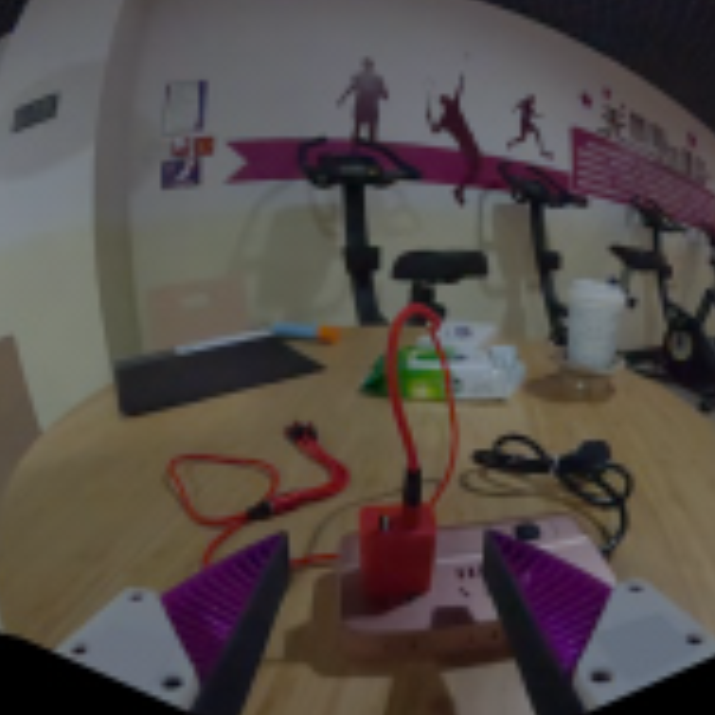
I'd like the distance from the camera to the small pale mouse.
Not in the image.

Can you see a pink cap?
No.

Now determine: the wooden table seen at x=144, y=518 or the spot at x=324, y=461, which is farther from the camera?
The spot at x=324, y=461.

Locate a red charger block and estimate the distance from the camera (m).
x=395, y=546, 0.18 m

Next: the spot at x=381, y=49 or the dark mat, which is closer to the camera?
The dark mat.

